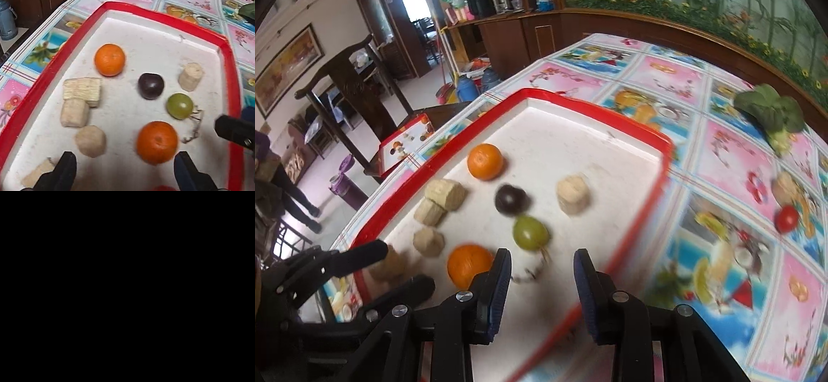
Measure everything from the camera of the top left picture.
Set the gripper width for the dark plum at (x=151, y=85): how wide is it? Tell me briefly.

Just about 1 inch.

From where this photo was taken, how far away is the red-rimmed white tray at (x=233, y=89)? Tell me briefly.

It's 8 inches away.

